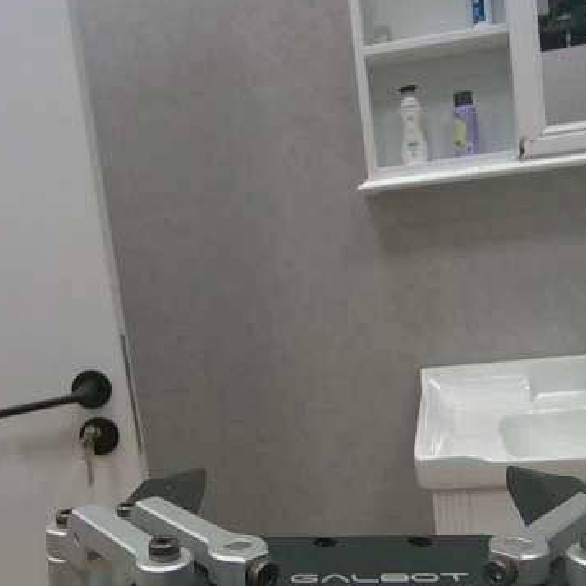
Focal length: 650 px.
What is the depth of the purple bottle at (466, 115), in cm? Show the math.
Physical size ≈ 11.8 cm
Edge pixels: (466, 91), (466, 155)
Size in pixels = 155 - 91 = 64 px
Distance = focal length · physical size / size in pixels = 650 · 11.8 / 64 = 119.8 cm
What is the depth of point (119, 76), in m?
1.365
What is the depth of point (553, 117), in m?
1.158
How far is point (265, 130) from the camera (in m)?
1.326
